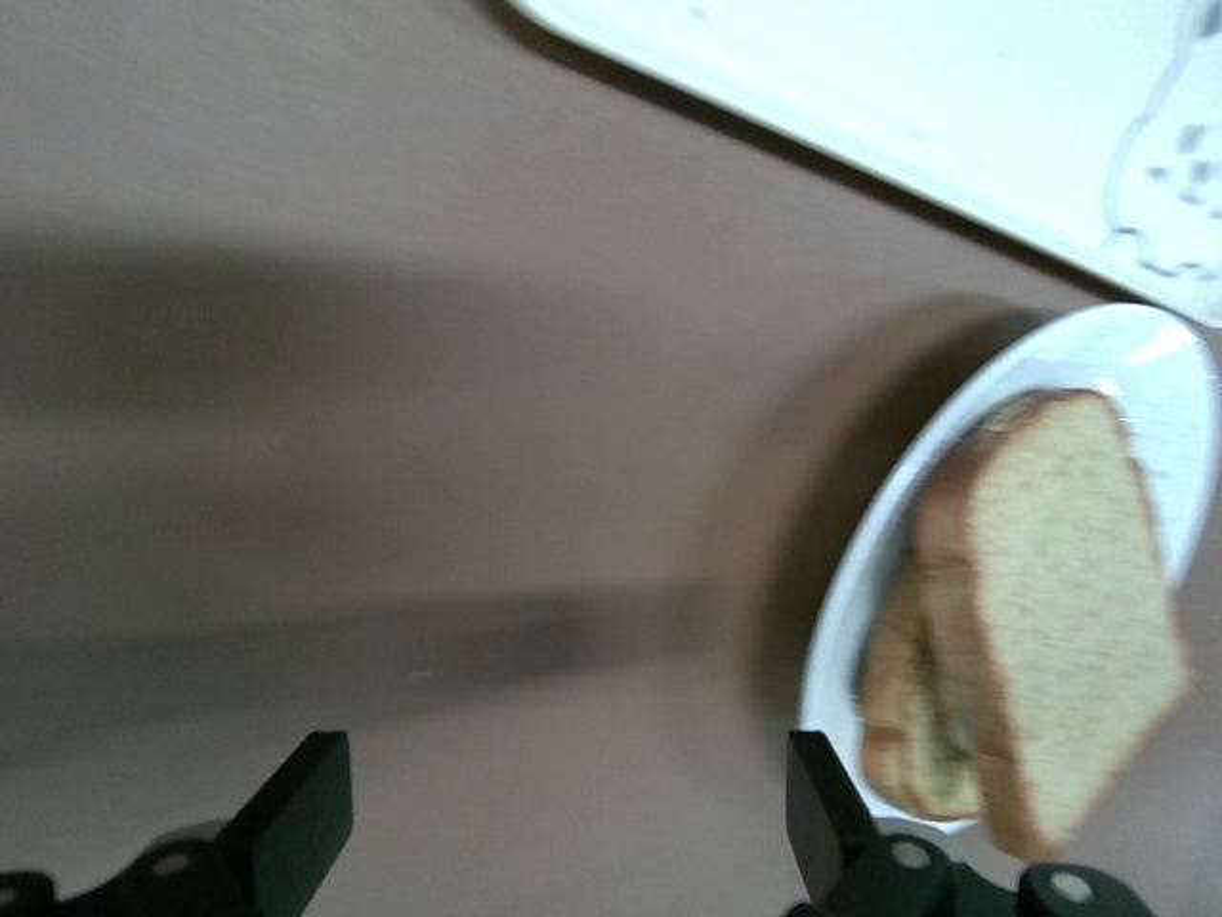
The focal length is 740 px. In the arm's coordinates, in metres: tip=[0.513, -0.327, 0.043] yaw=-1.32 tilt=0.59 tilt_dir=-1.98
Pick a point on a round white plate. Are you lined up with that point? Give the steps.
Round white plate: pixel (1135, 354)
Spot straight below the gripper: (497, 630)
Offset right in the image ≈ 0.232 m
Offset up in the image ≈ 0.049 m
Image right, in the arm's axes = (cos(yaw), sin(yaw)) = (cos(-1.32), sin(-1.32)) = (0.248, -0.969)
Image up, in the arm's axes = (-sin(yaw), cos(yaw)) = (0.969, 0.248)
Move = offset right × image right + offset up × image up = 0.232 × (0.248, -0.969) + 0.049 × (0.969, 0.248) = (0.105, -0.213) m
Goal = tip + move = (0.513, -0.327) + (0.105, -0.213) = (0.618, -0.540) m
Length of the move = √(0.105² + (-0.213)²) = 0.237 m
Lined up (within 0.02 m)? 0.237 ≥ 0.02, so no
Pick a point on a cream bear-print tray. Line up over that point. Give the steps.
Cream bear-print tray: pixel (1058, 123)
Spot straight below the gripper: (497, 630)
Offset right in the image ≈ 0.202 m
Offset up in the image ≈ 0.124 m
Image right, in the arm's axes = (cos(yaw), sin(yaw)) = (cos(-1.32), sin(-1.32)) = (0.248, -0.969)
Image up, in the arm's axes = (-sin(yaw), cos(yaw)) = (0.969, 0.248)
Move = offset right × image right + offset up × image up = 0.202 × (0.248, -0.969) + 0.124 × (0.969, 0.248) = (0.170, -0.165) m
Goal = tip + move = (0.513, -0.327) + (0.170, -0.165) = (0.683, -0.492) m
Length of the move = √(0.170² + (-0.165)²) = 0.237 m
Lined up before moving (within 0.02 m)? 0.237 ≥ 0.02, so no
